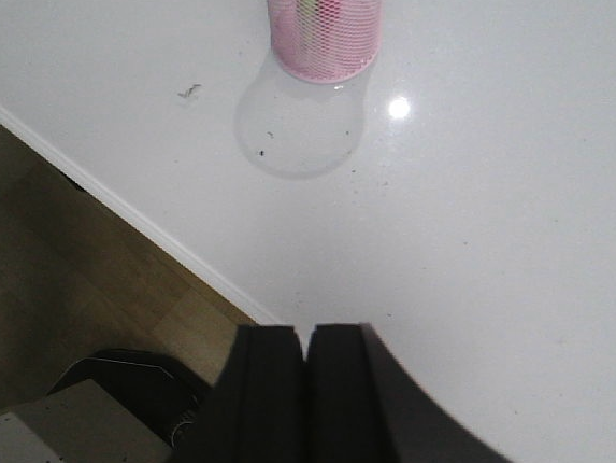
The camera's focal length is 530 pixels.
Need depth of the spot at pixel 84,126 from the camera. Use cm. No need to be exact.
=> about 38 cm
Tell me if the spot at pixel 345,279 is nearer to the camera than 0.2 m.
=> no
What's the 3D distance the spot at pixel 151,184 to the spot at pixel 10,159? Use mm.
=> about 1118 mm
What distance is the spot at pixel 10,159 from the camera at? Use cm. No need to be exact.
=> about 128 cm
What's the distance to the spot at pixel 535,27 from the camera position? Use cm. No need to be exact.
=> about 40 cm
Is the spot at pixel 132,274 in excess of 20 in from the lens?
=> yes
